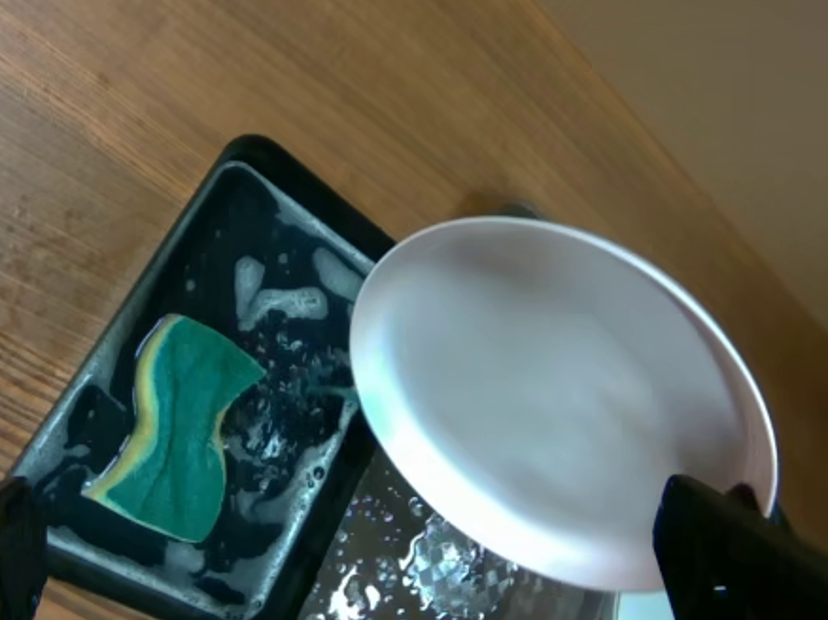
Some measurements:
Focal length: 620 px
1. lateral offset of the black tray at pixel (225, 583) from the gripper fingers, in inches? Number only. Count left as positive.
3.1
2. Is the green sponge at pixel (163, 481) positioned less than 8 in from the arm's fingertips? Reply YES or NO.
NO
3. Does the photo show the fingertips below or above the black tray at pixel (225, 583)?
above
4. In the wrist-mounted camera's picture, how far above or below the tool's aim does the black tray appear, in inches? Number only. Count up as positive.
-10.1
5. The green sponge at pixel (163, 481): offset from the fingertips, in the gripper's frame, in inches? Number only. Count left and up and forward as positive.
4.4, -7.4, 8.1
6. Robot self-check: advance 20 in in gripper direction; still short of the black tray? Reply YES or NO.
NO
